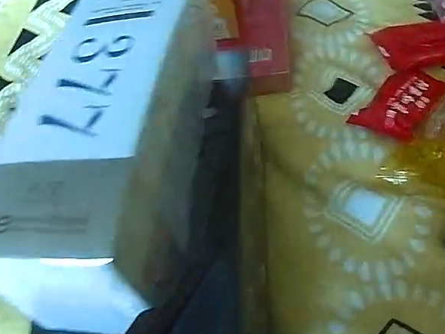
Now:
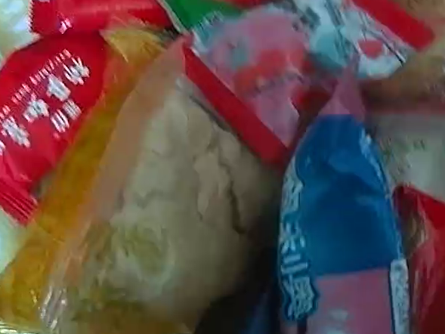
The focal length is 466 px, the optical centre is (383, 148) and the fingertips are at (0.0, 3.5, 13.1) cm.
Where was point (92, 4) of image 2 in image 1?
[416, 55]
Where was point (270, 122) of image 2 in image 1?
out of view
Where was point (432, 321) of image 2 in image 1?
out of view
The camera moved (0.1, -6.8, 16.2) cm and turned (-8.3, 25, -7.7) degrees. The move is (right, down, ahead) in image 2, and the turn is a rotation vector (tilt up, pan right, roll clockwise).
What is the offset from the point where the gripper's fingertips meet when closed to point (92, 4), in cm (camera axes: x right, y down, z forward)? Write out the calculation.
Match in image 1: (416, 55)
Lens distortion: too large to triangulate
Depth ≈ 13.8 cm
Right of the camera ≈ -10.5 cm
Down from the camera ≈ -5.2 cm
From the fingertips = (right, down, depth) − fingertips = (-10.5, -5.2, 13.8) − (0.0, 3.5, 13.1) = (-10.5, -8.7, 0.7) cm
Between the fingers? no
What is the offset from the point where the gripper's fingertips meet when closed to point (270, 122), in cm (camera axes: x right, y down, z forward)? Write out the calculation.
Match in image 1: out of view, so can't triangulate
Depth ≈ 11.1 cm
Right of the camera = (x − centre x) × depth / focal length = (270 − 383) × 11.1 / 466 = -2.7 cm
Down from the camera = (y − centre y) × depth / focal length = (122 − 148) × 11.1 / 466 = -0.6 cm
From the fingertips = (right, down, depth) − fingertips = (-2.7, -0.6, 11.1) − (0.0, 3.5, 13.1) = (-2.7, -4.1, -2.0) cm
Between the fingers? no
